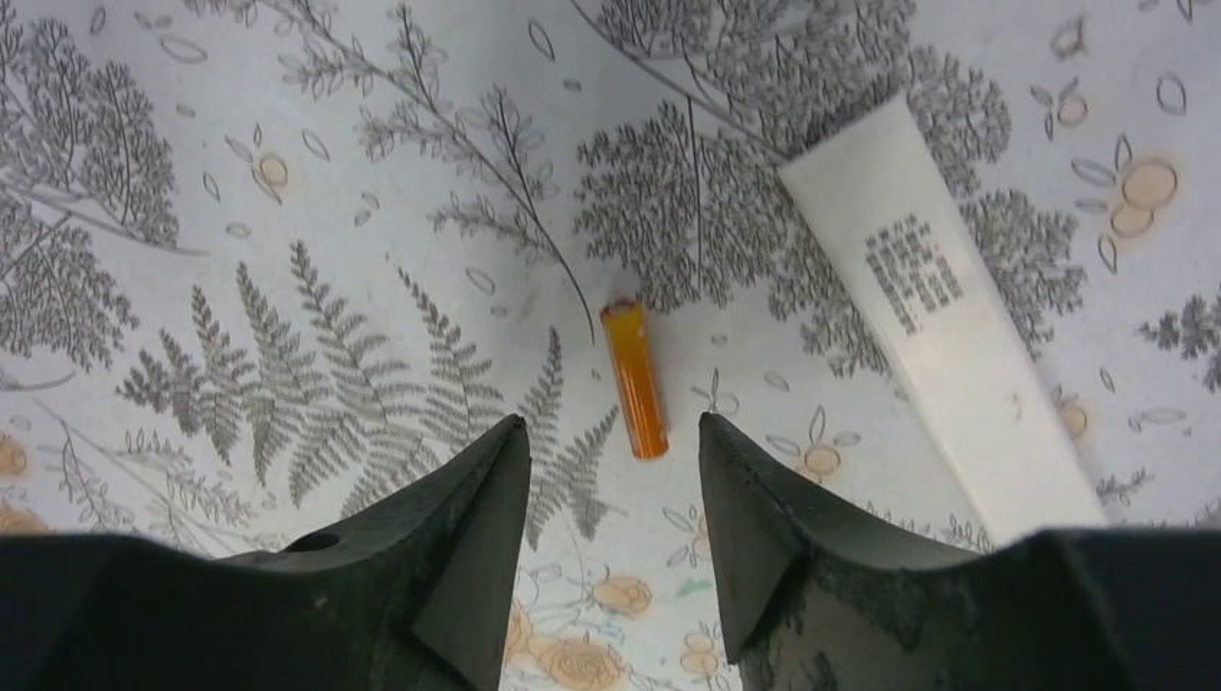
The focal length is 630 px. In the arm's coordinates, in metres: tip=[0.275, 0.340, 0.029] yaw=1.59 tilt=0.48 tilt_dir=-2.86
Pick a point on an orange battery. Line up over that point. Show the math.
Orange battery: pixel (621, 313)
Spot straight below the gripper: (623, 393)
Gap right in the picture ≈ -0.001 m
Gap up in the picture ≈ 0.023 m
Picture right, in the arm's axes = (cos(yaw), sin(yaw)) = (cos(1.59), sin(1.59)) = (-0.019, 1.000)
Picture up, in the arm's axes = (-sin(yaw), cos(yaw)) = (-1.000, -0.019)
Move = gap right * picture right + gap up * picture up = -0.001 * (-0.019, 1.000) + 0.023 * (-1.000, -0.019) = (-0.023, -0.001) m
Target = tip + move = (0.275, 0.340) + (-0.023, -0.001) = (0.252, 0.339) m
Length of the move = sqrt((-0.023)^2 + (-0.001)^2) = 0.023 m
Lined up before the move (within 0.02 m)? 0.023 >= 0.02, so no
